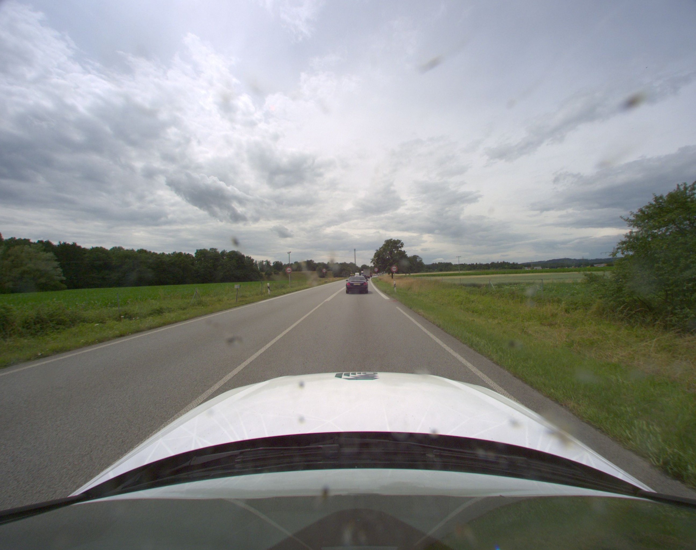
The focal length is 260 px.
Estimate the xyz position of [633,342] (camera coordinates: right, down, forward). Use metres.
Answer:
(6.49, 1.57, 6.02)

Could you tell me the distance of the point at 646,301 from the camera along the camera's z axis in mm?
8543

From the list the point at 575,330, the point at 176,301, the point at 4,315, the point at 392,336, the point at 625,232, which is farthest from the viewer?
the point at 176,301

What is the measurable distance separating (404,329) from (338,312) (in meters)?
3.94

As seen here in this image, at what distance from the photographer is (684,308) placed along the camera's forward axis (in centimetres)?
633

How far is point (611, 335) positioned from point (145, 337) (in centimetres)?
1182

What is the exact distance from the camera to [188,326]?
8142 millimetres

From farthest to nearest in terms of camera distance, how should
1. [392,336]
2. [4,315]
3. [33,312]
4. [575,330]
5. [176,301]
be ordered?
[176,301] > [33,312] > [4,315] > [575,330] > [392,336]

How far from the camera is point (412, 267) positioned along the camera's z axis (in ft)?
244

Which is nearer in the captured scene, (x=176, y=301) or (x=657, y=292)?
(x=657, y=292)

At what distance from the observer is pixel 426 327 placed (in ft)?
24.0

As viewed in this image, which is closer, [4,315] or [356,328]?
[356,328]

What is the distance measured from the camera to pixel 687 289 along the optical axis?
23.0ft

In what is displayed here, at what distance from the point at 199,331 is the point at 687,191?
1413 centimetres

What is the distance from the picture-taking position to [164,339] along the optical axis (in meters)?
6.42

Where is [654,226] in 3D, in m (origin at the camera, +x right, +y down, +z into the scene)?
(8.36, -1.29, 7.21)

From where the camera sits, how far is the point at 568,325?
8.07 meters

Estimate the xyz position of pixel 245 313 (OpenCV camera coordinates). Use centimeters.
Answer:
(-444, 162, 1082)

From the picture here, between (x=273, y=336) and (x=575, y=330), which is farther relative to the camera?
(x=575, y=330)

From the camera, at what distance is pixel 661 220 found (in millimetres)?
7256

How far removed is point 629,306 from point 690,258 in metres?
3.03

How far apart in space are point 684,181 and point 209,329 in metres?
13.8

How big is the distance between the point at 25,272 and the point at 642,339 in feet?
420
